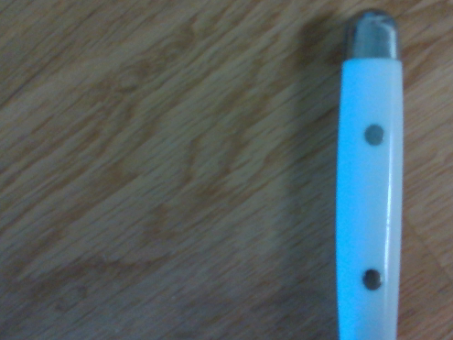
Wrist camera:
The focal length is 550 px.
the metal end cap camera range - 136 millimetres
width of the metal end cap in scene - 12 millimetres
